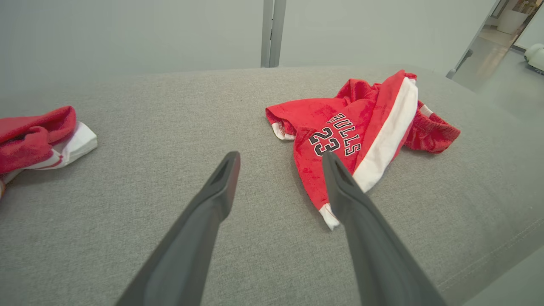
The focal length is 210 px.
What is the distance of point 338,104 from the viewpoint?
30.9 cm

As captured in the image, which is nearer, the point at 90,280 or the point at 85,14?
the point at 90,280

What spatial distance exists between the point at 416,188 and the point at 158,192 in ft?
1.006

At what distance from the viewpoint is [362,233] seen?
66 millimetres

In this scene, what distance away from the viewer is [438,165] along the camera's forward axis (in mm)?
292

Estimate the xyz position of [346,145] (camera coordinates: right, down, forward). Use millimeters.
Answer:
(92, -2, 254)

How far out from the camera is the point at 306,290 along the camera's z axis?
17.9 centimetres

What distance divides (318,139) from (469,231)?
21.3 cm

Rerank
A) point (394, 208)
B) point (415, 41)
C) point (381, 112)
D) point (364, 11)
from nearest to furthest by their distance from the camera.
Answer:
point (394, 208) → point (381, 112) → point (364, 11) → point (415, 41)

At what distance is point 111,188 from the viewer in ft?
0.703

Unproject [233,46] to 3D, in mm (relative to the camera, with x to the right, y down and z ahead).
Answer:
(-125, -338, 697)

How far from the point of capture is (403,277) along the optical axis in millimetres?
51

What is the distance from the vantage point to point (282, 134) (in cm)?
28.9

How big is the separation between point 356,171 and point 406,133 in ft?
0.269

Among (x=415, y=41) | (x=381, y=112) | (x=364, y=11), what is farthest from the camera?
(x=415, y=41)

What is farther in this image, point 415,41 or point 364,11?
point 415,41

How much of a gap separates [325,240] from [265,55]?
701 millimetres

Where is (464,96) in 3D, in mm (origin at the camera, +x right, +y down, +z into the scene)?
(464, -121, 480)

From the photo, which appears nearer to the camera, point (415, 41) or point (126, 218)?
point (126, 218)

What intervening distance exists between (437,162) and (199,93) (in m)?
0.389

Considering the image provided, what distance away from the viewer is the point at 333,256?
0.652 feet

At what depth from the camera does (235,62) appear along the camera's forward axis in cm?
73.6

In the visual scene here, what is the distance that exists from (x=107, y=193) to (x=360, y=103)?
31.9 centimetres
